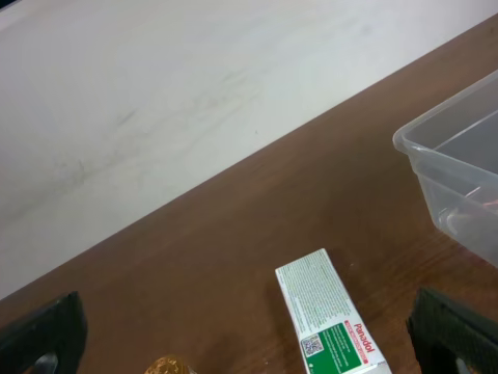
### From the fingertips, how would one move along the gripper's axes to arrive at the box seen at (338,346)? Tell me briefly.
Estimate: 61 mm right, 126 mm down and 88 mm forward.

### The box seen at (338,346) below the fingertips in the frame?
Yes.

